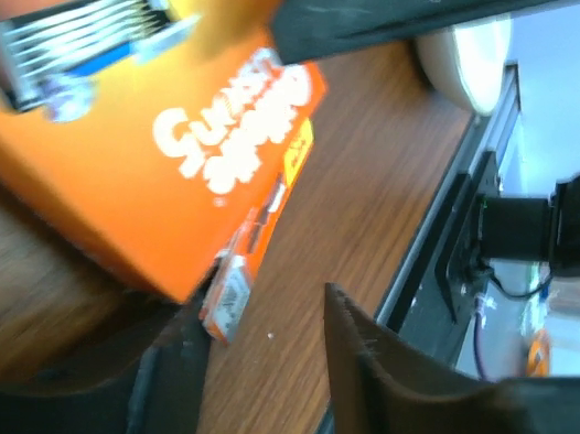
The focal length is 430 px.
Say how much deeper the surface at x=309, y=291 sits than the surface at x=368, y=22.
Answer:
10.3cm.
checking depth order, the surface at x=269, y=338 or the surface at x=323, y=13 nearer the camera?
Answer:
The surface at x=323, y=13.
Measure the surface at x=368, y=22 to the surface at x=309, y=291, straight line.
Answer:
13.3cm.
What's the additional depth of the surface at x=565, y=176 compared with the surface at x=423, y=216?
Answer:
31.4cm.
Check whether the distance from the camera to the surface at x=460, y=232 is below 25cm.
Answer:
No.
